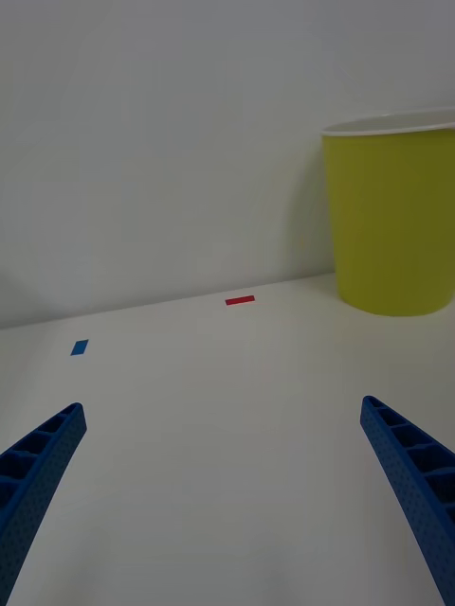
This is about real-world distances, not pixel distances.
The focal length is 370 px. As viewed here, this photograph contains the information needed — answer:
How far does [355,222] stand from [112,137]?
1.141 feet

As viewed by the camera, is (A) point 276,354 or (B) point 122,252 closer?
(A) point 276,354

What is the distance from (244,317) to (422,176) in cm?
28.1

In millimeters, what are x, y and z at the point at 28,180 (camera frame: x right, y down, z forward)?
(-283, -179, 530)

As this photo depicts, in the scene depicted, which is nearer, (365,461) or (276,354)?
(365,461)

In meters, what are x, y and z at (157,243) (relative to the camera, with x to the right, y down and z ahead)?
(-0.107, -0.096, 0.586)

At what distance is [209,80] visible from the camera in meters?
0.496

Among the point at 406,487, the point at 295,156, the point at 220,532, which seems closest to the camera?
the point at 406,487

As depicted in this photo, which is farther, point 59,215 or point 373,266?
point 59,215

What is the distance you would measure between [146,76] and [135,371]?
385 millimetres

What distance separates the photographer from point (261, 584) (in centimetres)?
23.2

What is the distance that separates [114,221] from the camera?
563mm

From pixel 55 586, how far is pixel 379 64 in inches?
26.32

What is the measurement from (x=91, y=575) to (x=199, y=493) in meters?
0.089

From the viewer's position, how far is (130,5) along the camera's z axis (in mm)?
455

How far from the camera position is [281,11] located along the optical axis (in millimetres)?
472

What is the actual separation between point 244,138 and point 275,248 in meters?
0.175

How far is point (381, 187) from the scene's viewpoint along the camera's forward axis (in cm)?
39.6

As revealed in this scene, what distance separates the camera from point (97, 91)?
0.490 m

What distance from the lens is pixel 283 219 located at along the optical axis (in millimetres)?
590

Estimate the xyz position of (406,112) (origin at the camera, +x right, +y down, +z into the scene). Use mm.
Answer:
(257, -275, 527)

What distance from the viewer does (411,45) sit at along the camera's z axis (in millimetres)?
503

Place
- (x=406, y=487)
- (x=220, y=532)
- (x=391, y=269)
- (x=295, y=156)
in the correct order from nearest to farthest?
1. (x=406, y=487)
2. (x=220, y=532)
3. (x=391, y=269)
4. (x=295, y=156)
